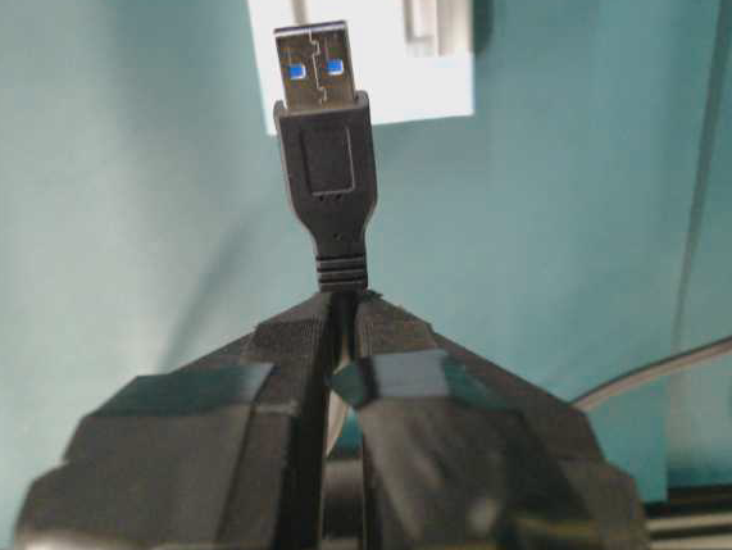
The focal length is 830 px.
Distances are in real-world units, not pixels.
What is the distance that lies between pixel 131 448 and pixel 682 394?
294mm

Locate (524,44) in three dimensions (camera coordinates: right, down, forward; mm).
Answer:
(49, -71, 258)

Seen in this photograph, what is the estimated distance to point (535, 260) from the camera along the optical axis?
0.976ft

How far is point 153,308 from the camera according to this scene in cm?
29.8

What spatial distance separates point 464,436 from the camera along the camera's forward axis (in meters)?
0.085

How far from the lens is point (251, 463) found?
8.1 cm

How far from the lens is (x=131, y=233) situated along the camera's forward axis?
282 mm

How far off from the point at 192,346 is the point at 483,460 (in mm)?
239

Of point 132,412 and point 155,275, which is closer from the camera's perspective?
point 132,412

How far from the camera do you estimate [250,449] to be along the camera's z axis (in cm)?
8.4

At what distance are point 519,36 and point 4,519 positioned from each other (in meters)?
0.278

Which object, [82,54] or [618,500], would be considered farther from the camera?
[82,54]

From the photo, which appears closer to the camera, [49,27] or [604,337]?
[49,27]

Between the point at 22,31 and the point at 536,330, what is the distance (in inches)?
7.93

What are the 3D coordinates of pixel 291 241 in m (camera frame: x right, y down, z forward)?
(-0.026, -0.011, 0.287)

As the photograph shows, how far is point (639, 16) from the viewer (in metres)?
0.256

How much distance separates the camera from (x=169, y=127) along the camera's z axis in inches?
10.42
